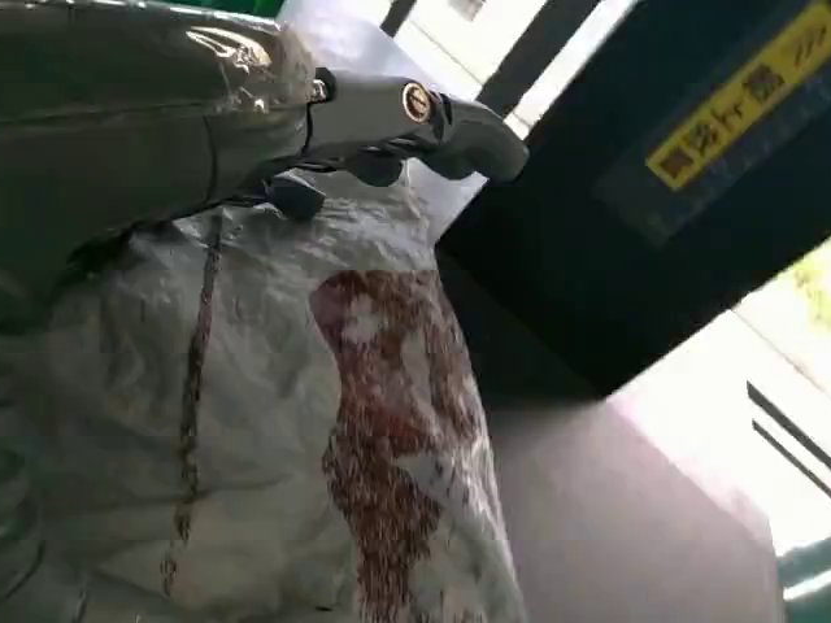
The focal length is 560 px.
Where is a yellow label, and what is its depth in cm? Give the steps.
Location: (818, 33)
Endpoints: (733, 77), (765, 112)
Apparent size = sqrt((765 - 733)**2 + (112 - 77)**2) = 47 px
Actual size ~ 2.1 cm
Depth = focal length * actual size / apparent size = 560 * 2.1 / 47 = 25.0 cm
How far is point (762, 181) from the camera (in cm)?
25.4
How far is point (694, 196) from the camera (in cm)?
27.1
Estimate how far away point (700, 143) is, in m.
0.26
